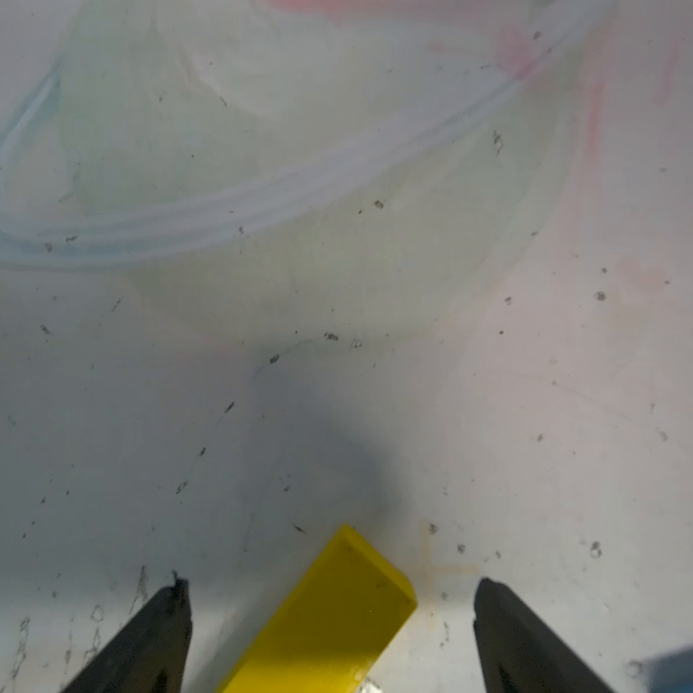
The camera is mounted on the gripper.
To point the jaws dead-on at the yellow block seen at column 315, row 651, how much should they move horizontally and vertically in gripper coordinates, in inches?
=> left: 0.2in; down: 1.4in
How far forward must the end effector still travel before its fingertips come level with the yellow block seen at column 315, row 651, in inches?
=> 0.3in
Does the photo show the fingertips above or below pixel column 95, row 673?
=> above
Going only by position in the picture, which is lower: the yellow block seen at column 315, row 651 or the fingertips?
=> the yellow block seen at column 315, row 651
